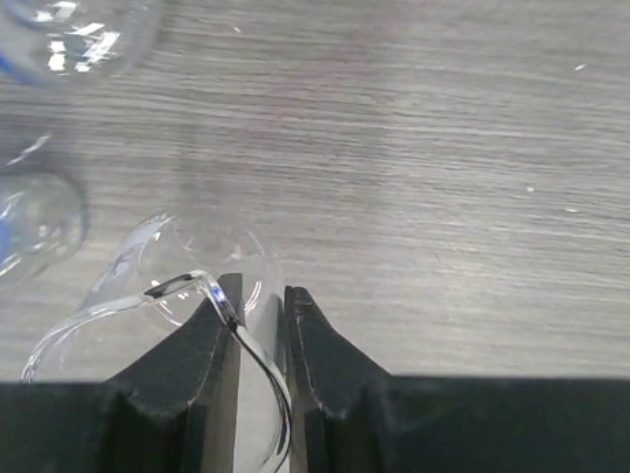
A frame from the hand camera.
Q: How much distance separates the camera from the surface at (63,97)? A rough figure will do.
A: About 24 cm.
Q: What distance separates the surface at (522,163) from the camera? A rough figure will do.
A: It's 25 cm away.
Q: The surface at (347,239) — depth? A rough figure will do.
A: Somewhere near 26 cm.
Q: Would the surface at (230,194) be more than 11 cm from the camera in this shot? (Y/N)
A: Y
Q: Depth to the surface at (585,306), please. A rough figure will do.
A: Estimated at 27 cm.
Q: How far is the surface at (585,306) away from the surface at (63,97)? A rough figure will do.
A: I'd say 27 cm.
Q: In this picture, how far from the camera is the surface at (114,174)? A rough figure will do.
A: 25 cm from the camera.
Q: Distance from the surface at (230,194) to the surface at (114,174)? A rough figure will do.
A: Approximately 6 cm.
